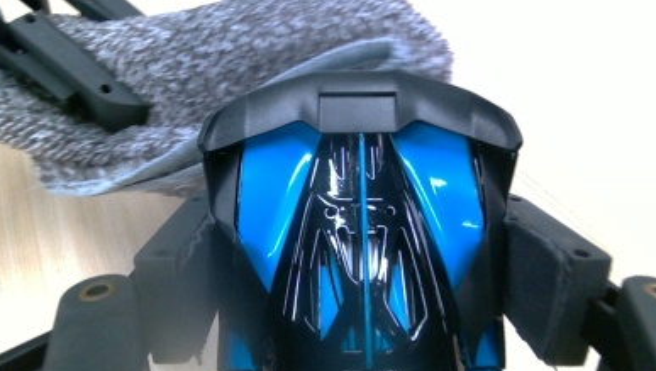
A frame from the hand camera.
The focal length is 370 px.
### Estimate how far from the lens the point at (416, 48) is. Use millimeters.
Looks like 116 millimeters.

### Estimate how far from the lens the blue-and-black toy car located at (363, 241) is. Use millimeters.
Looks like 75 millimeters.

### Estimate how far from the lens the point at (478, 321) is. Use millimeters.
Looks like 72 millimeters.

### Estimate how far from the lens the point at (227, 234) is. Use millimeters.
Looks like 76 millimeters.

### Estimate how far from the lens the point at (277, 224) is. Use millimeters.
Looks like 76 millimeters.

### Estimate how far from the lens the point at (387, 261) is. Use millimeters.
Looks like 74 millimeters.

